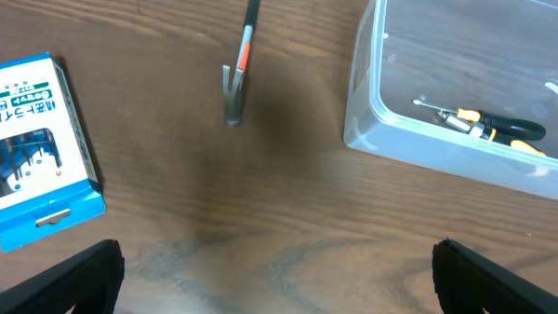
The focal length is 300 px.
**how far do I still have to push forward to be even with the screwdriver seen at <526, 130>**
22.9 cm

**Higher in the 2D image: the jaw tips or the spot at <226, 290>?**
the jaw tips

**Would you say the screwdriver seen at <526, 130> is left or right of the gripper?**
right

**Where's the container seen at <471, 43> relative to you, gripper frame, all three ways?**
right 22.8 cm, up 2.3 cm and forward 32.3 cm

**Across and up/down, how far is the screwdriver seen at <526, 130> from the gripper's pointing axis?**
right 25.9 cm and down 5.5 cm

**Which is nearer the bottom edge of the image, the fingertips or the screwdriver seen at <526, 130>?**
the fingertips

